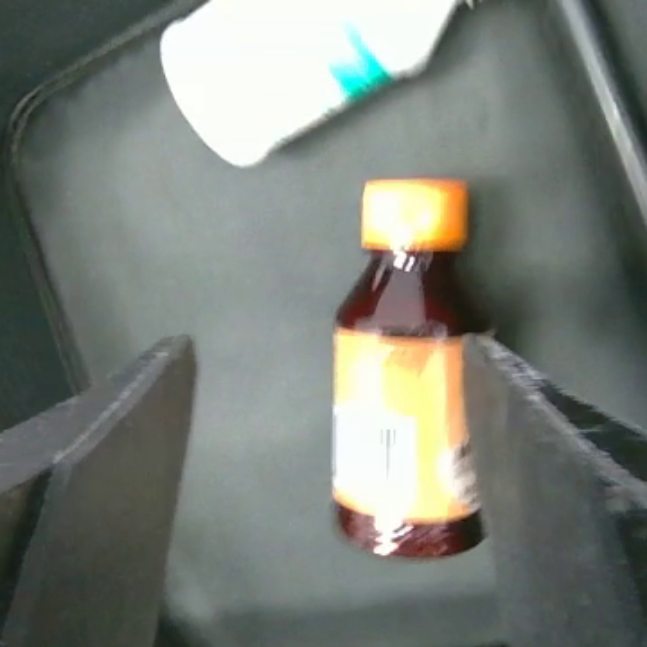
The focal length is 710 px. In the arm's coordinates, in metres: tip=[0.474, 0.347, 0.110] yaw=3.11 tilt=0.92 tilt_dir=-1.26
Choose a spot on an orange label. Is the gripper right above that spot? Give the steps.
Orange label: at (403, 464)
Spot straight below the gripper: (387, 332)
Offset right in the picture ≈ 0.005 m
Offset up in the picture ≈ -0.035 m
Picture right, in the arm's axes = (cos(yaw), sin(yaw)) = (cos(3.11), sin(3.11)) = (-1.000, 0.032)
Picture up, in the arm's axes = (-sin(yaw), cos(yaw)) = (-0.032, -1.000)
Move = offset right × picture right + offset up × picture up = 0.005 × (-1.000, 0.032) + (-0.035) × (-0.032, -1.000) = (-0.004, 0.035) m
New position = tip + move = (0.474, 0.347) + (-0.004, 0.035) = (0.470, 0.382) m
Length of the move = √((-0.004)² + 0.035²) = 0.035 m
Lined up (within 0.02 m)? 0.035 ≥ 0.02, so no
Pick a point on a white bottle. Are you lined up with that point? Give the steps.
White bottle: at (344, 13)
Spot straight below the gripper: (387, 332)
Offset right in the picture ≈ -0.011 m
Offset up in the picture ≈ 0.082 m
Picture right, in the arm's axes = (cos(yaw), sin(yaw)) = (cos(3.11), sin(3.11)) = (-1.000, 0.032)
Picture up, in the arm's axes = (-sin(yaw), cos(yaw)) = (-0.032, -1.000)
Move = offset right × picture right + offset up × picture up = -0.011 × (-1.000, 0.032) + 0.082 × (-0.032, -1.000) = (0.008, -0.082) m
New position = tip + move = (0.474, 0.347) + (0.008, -0.082) = (0.482, 0.265) m
Length of the move = √(0.008² + (-0.082)²) = 0.082 m
Lined up (within 0.02 m)? 0.082 ≥ 0.02, so no
